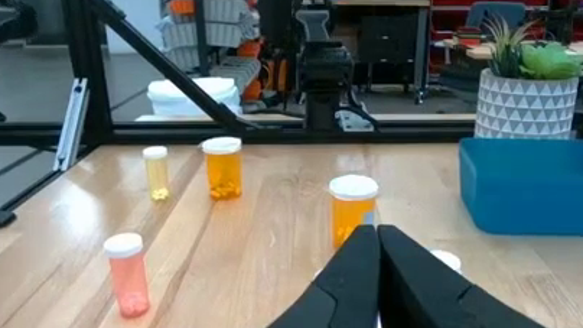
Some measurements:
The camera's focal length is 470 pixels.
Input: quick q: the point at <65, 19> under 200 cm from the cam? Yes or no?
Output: Yes.
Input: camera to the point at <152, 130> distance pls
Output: About 78.2 cm.
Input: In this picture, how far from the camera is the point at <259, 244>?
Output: About 46.3 cm.
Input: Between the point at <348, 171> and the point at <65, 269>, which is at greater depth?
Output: The point at <348, 171>.
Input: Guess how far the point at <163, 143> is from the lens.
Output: About 77.2 cm.
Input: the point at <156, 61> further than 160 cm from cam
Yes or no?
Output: No.
